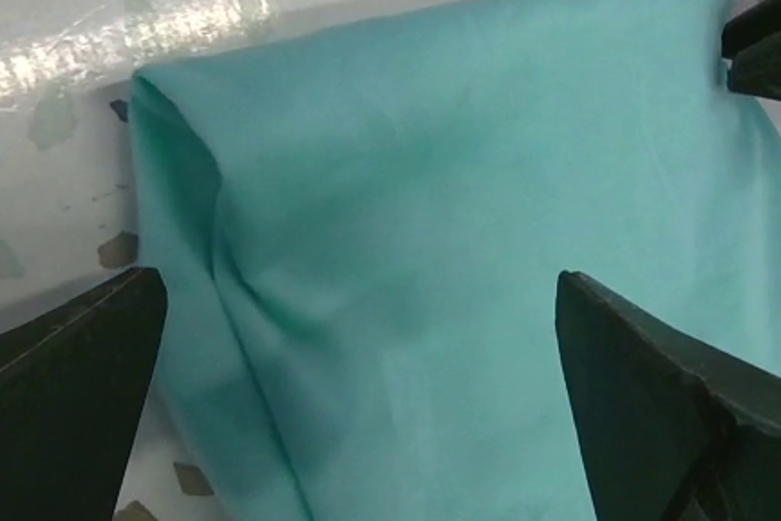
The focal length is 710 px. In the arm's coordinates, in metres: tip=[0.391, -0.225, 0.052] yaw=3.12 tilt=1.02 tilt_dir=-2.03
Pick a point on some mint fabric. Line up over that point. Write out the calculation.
Mint fabric: pixel (371, 196)
Where the gripper would land: (308, 277)
Offset right in the image ≈ 0.016 m
Offset up in the image ≈ 0.019 m
Image right, in the arm's axes = (cos(yaw), sin(yaw)) = (cos(3.12), sin(3.12)) = (-1.000, 0.022)
Image up, in the arm's axes = (-sin(yaw), cos(yaw)) = (-0.022, -1.000)
Move = offset right · image right + offset up · image up = 0.016 · (-1.000, 0.022) + 0.019 · (-0.022, -1.000) = (-0.016, -0.019) m
Goal = tip + move = (0.391, -0.225) + (-0.016, -0.019) = (0.375, -0.244) m
Length of the move = √((-0.016)² + (-0.019)²) = 0.025 m
Already lined up (within 0.02 m)? 0.025 ≥ 0.02, so no
